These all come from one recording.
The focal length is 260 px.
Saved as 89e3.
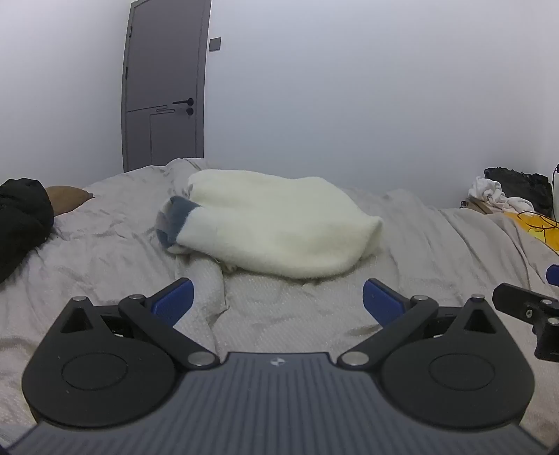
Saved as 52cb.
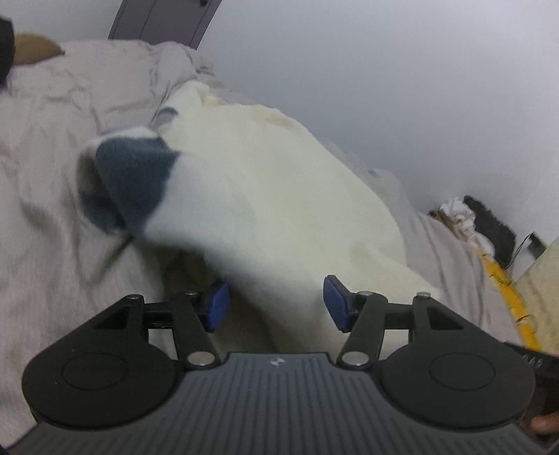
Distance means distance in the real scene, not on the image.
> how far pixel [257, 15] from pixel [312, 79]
approx. 471 millimetres
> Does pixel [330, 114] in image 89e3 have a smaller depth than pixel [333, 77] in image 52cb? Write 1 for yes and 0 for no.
0
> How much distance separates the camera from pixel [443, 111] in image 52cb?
approx. 957 millimetres
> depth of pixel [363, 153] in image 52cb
approx. 1164 millimetres
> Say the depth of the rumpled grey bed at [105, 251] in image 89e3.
approx. 460 millimetres
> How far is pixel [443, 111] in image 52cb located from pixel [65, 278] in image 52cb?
approx. 1364 millimetres
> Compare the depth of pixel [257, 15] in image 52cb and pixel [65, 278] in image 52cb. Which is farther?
pixel [257, 15] in image 52cb
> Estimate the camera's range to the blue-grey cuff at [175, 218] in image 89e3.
approx. 483 millimetres
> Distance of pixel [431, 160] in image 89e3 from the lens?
approx. 1075 millimetres
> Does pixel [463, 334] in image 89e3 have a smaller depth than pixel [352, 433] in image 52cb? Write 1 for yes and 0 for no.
0
